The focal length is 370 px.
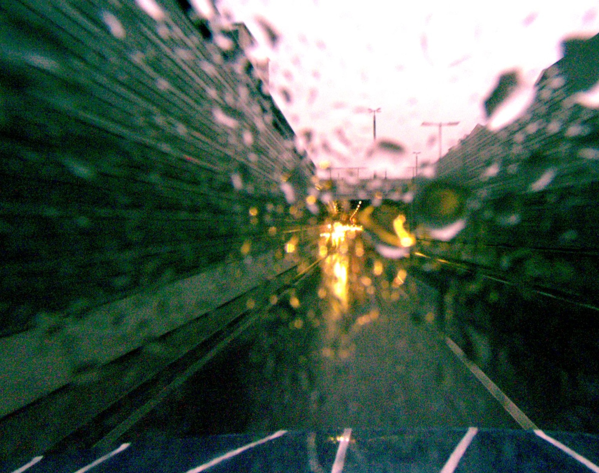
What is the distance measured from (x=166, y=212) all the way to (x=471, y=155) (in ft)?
47.9

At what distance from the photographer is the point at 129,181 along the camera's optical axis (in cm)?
516

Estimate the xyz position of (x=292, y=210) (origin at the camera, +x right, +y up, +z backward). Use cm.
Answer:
(-25, 124, -1805)

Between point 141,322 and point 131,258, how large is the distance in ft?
2.83

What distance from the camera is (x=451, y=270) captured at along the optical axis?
19116mm

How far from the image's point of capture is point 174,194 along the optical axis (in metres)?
6.30

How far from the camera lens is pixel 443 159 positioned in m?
21.5

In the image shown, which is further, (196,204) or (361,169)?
(361,169)

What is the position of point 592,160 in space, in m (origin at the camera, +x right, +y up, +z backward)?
(6.65, 1.72, -7.65)

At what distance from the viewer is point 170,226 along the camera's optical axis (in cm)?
613

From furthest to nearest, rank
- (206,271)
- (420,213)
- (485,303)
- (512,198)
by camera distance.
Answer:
(420,213), (512,198), (485,303), (206,271)

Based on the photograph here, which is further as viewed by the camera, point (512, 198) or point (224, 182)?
point (512, 198)

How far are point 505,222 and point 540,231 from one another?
94.2 inches

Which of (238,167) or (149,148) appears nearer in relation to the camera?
(149,148)

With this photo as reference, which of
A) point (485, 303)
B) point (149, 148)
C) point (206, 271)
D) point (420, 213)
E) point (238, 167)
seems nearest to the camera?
point (149, 148)

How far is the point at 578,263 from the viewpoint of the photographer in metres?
7.91

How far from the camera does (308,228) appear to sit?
78.7ft

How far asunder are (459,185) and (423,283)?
8.55 m

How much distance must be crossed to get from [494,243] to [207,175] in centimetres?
1111

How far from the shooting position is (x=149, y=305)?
17.9 ft

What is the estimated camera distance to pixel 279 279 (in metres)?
14.2

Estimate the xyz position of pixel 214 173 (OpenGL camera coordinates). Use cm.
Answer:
(-171, 131, -805)

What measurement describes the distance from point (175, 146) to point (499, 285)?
37.7 feet
